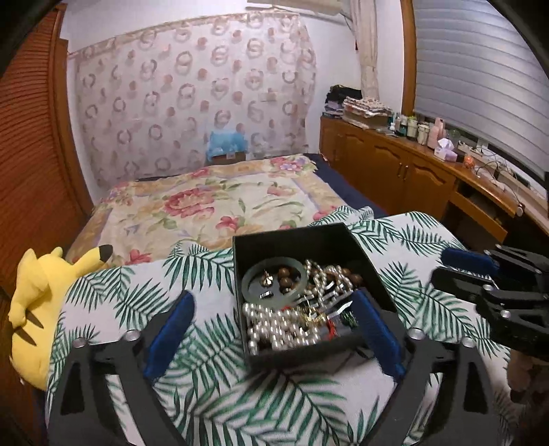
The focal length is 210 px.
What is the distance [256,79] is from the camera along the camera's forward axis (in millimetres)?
1539

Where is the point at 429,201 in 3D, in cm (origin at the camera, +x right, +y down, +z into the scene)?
(94.8, -19.7, 103.1)

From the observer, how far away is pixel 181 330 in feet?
0.30

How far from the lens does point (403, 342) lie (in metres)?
0.07

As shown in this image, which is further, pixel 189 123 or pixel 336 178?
pixel 189 123

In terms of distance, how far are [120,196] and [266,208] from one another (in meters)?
0.87

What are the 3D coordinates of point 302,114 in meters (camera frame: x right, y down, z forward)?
(0.277, -1.178, 1.840)

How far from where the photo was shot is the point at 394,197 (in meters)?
1.32

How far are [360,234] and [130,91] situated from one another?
205.5cm

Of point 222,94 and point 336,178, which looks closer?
point 336,178

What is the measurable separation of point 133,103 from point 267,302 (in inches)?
80.04

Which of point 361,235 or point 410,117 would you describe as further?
point 410,117

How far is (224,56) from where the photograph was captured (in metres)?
1.33

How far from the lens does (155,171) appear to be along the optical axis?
1723mm

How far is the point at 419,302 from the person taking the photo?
0.21 metres

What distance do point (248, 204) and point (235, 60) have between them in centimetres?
148.1

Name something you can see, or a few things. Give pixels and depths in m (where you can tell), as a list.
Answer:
- pale green bangle (275,280)
- wooden cabinet (411,172): 1.114 m
- floral bedspread (220,199): 0.986 m
- yellow plush toy (38,309)
- black open box (301,353): 0.141 m

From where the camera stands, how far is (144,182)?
113.1 centimetres
